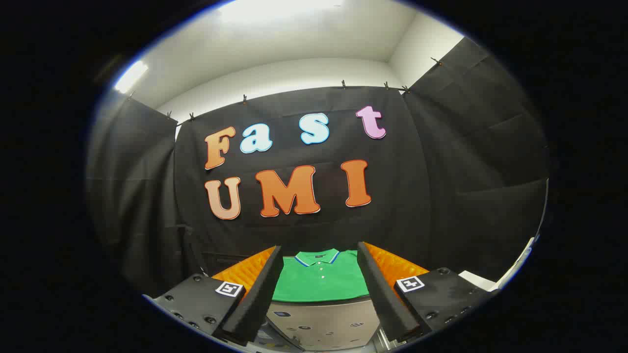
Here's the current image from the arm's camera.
Query: Give me the range from the camera to point (349, 162). [centimetres] Use a full sentence.
Result: The camera sees point (349, 162) at a depth of 98.4 cm.
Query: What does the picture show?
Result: A fisheye view past two gripper fingers shows a green collared shirt on a light surface, with black curtains behind it bearing large colorful letters.
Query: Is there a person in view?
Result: No, nobody is visible.
Query: What's the additional depth of point (317, 82) compared with the green shirt located at (320, 277) in centimetres? Use a full sentence.
Result: How much farther point (317, 82) is than the green shirt located at (320, 277) from the camera: 77.1 cm.
Query: is point (364, 92) closer than 200 cm to the camera
Answer yes or no.
Result: yes
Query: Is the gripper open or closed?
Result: It is open.
